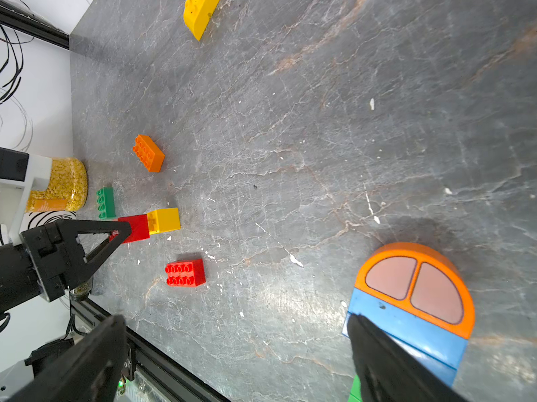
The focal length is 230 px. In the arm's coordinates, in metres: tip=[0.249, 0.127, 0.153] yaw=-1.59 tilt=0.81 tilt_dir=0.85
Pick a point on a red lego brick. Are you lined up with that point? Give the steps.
Red lego brick: at (186, 273)
Where the gripper would land if lowered vertically: (338, 260)
Gap right in the image ≈ -0.198 m
Gap up in the image ≈ -0.045 m
Image right, in the arm's axes = (cos(yaw), sin(yaw)) = (cos(-1.59), sin(-1.59)) = (-0.019, -1.000)
Image up, in the arm's axes = (-sin(yaw), cos(yaw)) = (1.000, -0.019)
Move = gap right · image right + gap up · image up = -0.198 · (-0.019, -1.000) + (-0.045) · (1.000, -0.019) = (-0.041, 0.199) m
Target = tip + move = (0.249, 0.127) + (-0.041, 0.199) = (0.208, 0.326) m
Distance to move = √((-0.041)² + 0.199²) = 0.203 m
Lined up (within 0.02 m)? 0.203 ≥ 0.02, so no
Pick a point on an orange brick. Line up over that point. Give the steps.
Orange brick: at (149, 154)
Where the gripper would land if lowered vertically: (338, 260)
Gap right in the image ≈ -0.280 m
Gap up in the image ≈ 0.120 m
Image right, in the arm's axes = (cos(yaw), sin(yaw)) = (cos(-1.59), sin(-1.59)) = (-0.019, -1.000)
Image up, in the arm's axes = (-sin(yaw), cos(yaw)) = (1.000, -0.019)
Move = gap right · image right + gap up · image up = -0.280 · (-0.019, -1.000) + 0.120 · (1.000, -0.019) = (0.125, 0.278) m
Target = tip + move = (0.249, 0.127) + (0.125, 0.278) = (0.374, 0.405) m
Distance to move = √(0.125² + 0.278²) = 0.305 m
Lined up already (within 0.02 m)? 0.305 ≥ 0.02, so no
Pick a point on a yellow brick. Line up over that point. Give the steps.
Yellow brick: at (163, 218)
Where the gripper would land if lowered vertically: (338, 260)
Gap right in the image ≈ -0.238 m
Gap up in the image ≈ 0.026 m
Image right, in the arm's axes = (cos(yaw), sin(yaw)) = (cos(-1.59), sin(-1.59)) = (-0.019, -1.000)
Image up, in the arm's axes = (-sin(yaw), cos(yaw)) = (1.000, -0.019)
Move = gap right · image right + gap up · image up = -0.238 · (-0.019, -1.000) + 0.026 · (1.000, -0.019) = (0.031, 0.238) m
Target = tip + move = (0.249, 0.127) + (0.031, 0.238) = (0.280, 0.365) m
Distance to move = √(0.031² + 0.238²) = 0.240 m
Lined up already (within 0.02 m)? 0.240 ≥ 0.02, so no
